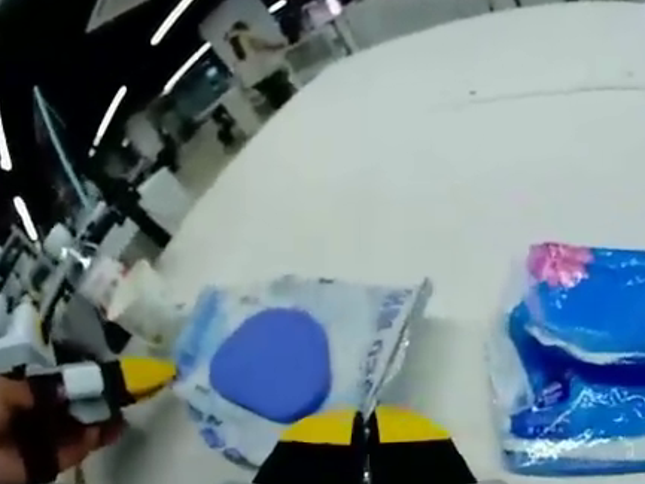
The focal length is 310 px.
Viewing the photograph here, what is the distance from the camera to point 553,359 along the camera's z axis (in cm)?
9.0

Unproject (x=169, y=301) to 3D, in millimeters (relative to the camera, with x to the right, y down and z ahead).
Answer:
(-138, 50, 256)

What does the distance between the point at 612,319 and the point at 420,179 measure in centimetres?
18.3

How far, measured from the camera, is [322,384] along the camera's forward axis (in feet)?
0.477

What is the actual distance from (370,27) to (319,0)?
757mm

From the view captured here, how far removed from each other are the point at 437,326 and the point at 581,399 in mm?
85

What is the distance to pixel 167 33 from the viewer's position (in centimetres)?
328.6

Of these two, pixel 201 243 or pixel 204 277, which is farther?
pixel 201 243

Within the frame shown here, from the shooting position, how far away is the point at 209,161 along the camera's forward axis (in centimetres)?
378.9

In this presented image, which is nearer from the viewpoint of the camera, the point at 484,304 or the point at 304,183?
the point at 484,304

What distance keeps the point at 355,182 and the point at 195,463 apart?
28.1 cm

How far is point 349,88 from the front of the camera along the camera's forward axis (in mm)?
575

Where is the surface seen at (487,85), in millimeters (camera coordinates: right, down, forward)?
(187, -190, 302)

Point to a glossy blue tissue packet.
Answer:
(630, 352)

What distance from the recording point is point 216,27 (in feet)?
10.567

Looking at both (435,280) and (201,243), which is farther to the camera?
(201,243)

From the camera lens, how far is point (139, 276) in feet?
0.818

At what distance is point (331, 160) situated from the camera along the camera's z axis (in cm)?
37.0
